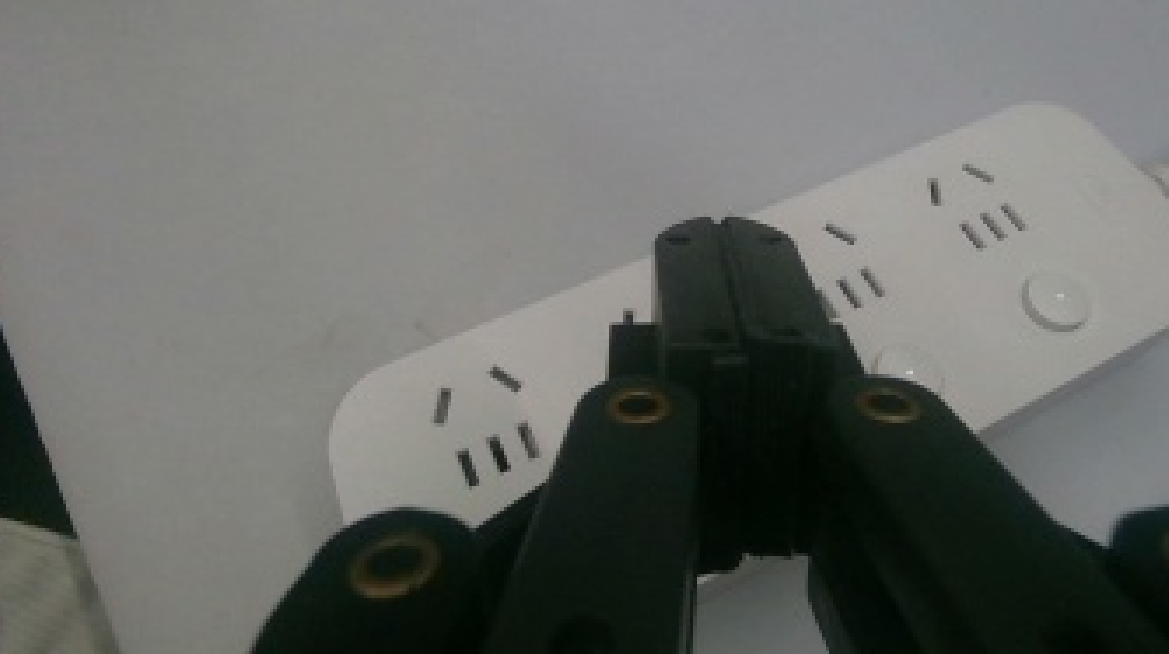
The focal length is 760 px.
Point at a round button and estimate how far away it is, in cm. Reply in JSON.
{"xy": [1055, 302], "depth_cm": 17.1}
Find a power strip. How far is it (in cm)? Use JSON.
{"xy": [1006, 257], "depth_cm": 17.8}
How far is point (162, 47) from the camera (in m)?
0.244
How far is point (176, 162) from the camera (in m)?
0.220
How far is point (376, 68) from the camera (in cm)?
24.3
